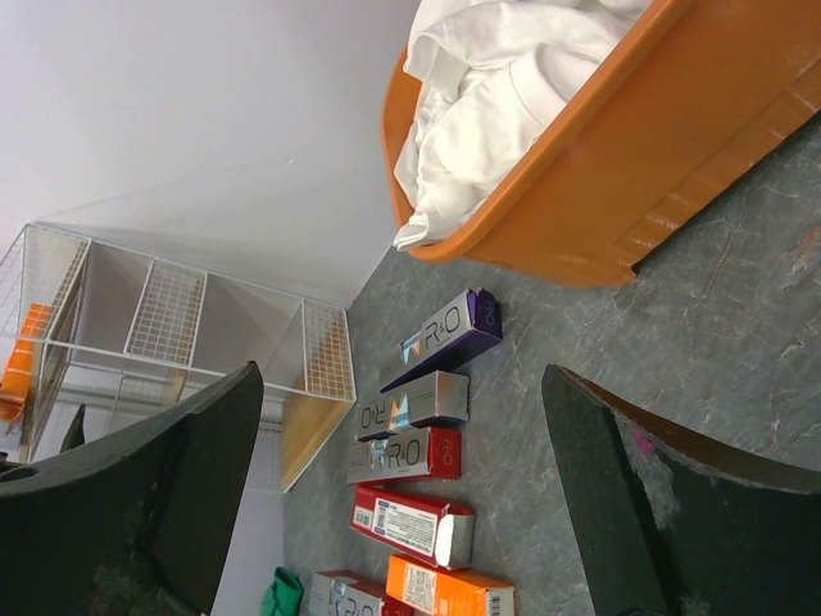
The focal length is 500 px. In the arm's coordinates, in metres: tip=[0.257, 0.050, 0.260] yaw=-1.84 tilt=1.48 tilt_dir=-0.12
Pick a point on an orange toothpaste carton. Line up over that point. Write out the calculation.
Orange toothpaste carton: pixel (434, 590)
Spot straight below the gripper: (812, 470)
Gap right in the picture ≈ -0.309 m
Gap up in the picture ≈ -0.049 m
Picture right, in the arm's axes = (cos(yaw), sin(yaw)) = (cos(-1.84), sin(-1.84)) = (-0.266, -0.964)
Picture up, in the arm's axes = (-sin(yaw), cos(yaw)) = (0.964, -0.266)
Move = gap right × picture right + gap up × picture up = -0.309 × (-0.266, -0.964) + (-0.049) × (0.964, -0.266) = (0.035, 0.311) m
Goal = tip + move = (0.257, 0.050) + (0.035, 0.311) = (0.292, 0.361) m
Length of the move = √(0.035² + 0.311²) = 0.313 m
Lined up before moving (within 0.02 m)? 0.313 ≥ 0.02, so no
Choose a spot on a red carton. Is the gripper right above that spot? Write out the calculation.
Red carton: pixel (431, 529)
Spot straight below the gripper: (812, 470)
Gap right in the picture ≈ -0.302 m
Gap up in the picture ≈ 0.002 m
Picture right, in the arm's axes = (cos(yaw), sin(yaw)) = (cos(-1.84), sin(-1.84)) = (-0.266, -0.964)
Picture up, in the arm's axes = (-sin(yaw), cos(yaw)) = (0.964, -0.266)
Move = gap right × picture right + gap up × picture up = -0.302 × (-0.266, -0.964) + 0.002 × (0.964, -0.266) = (0.082, 0.291) m
Goal = tip + move = (0.257, 0.050) + (0.082, 0.291) = (0.339, 0.341) m
Length of the move = √(0.082² + 0.291²) = 0.302 m
Lined up (within 0.02 m)? 0.302 ≥ 0.02, so no
